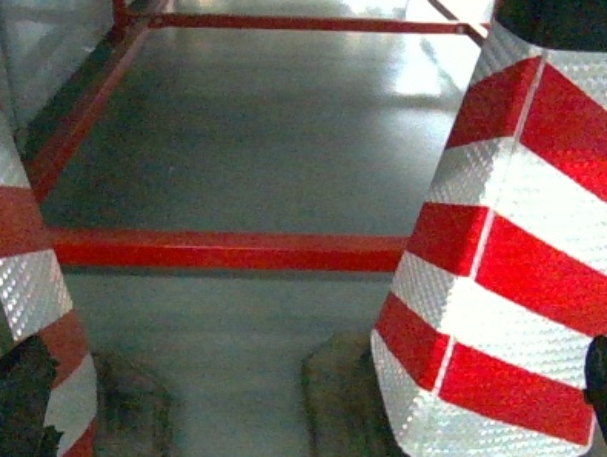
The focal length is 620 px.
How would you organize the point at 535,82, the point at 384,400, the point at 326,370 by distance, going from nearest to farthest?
the point at 535,82 < the point at 384,400 < the point at 326,370

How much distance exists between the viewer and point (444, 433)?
0.614 m

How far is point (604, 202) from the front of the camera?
52.7 centimetres

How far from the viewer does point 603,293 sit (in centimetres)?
56.6

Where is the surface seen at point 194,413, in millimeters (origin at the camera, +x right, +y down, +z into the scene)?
(-139, 235, 786)

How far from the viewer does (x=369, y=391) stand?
2.563 ft

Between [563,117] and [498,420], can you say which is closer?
[563,117]

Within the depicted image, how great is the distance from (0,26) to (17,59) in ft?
0.303

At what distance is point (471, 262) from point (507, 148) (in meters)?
0.104

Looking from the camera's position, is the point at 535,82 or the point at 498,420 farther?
the point at 498,420

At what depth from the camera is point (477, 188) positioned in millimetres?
535

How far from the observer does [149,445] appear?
67.5 cm

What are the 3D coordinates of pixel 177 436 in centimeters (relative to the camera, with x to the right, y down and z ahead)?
(-15.4, 25.4, 75.4)

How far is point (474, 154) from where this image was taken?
0.548 metres

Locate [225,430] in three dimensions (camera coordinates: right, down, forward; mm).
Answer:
(-97, 250, 769)

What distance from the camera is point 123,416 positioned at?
2.306ft

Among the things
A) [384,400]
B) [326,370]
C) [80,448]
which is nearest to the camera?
[80,448]

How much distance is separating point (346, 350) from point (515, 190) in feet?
1.380

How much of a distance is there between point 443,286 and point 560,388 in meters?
0.155

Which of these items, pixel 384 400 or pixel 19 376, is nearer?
pixel 19 376

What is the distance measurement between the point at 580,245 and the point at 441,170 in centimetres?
14.3

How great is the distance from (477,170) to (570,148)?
7.4 centimetres

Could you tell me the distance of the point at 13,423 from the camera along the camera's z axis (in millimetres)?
84
